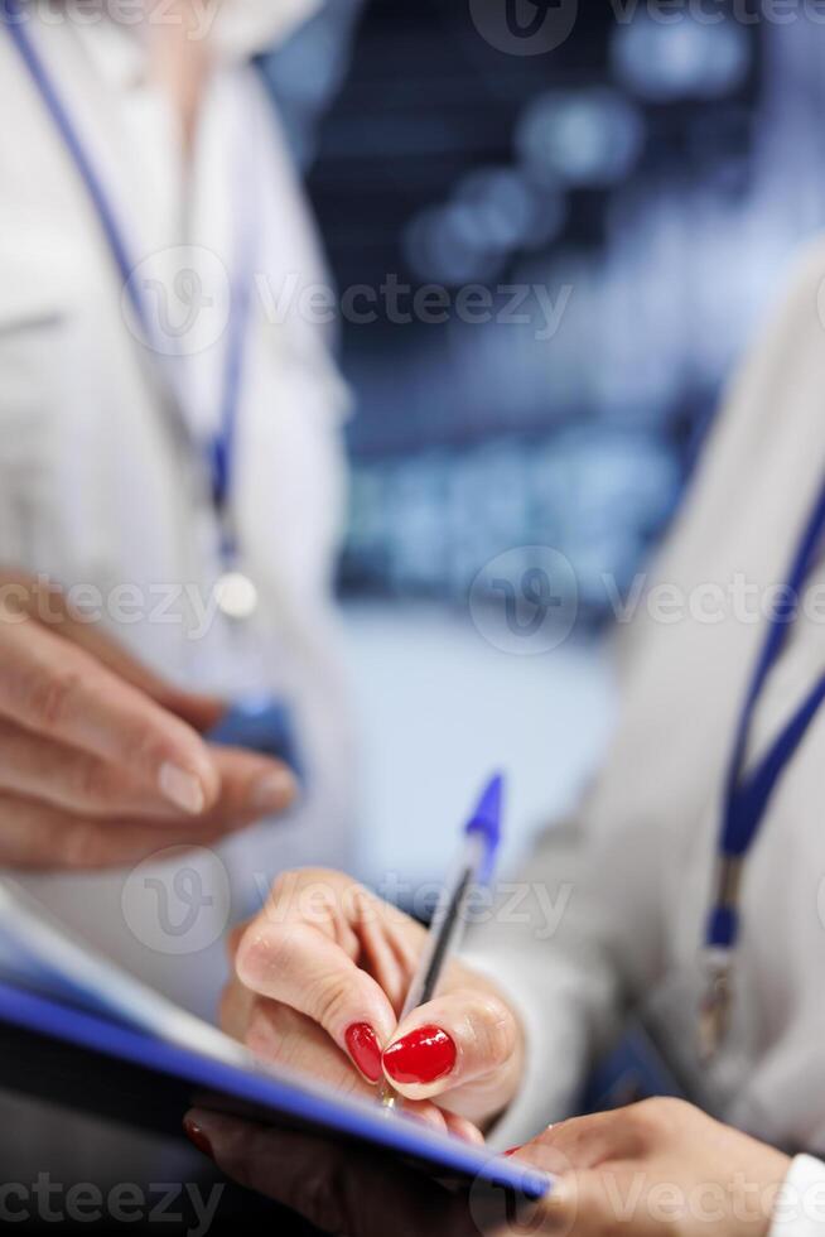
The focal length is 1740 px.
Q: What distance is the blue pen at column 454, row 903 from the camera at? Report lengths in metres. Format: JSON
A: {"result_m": 0.492}
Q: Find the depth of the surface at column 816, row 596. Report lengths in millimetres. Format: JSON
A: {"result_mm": 630}
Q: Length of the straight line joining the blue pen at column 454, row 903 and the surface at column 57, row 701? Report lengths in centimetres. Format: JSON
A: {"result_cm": 14.1}
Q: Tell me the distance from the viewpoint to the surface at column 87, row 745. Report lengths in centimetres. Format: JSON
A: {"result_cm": 53.9}
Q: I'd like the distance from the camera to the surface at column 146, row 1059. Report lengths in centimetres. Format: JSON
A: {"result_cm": 40.3}
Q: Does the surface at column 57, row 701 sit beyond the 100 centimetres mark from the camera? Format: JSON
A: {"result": false}
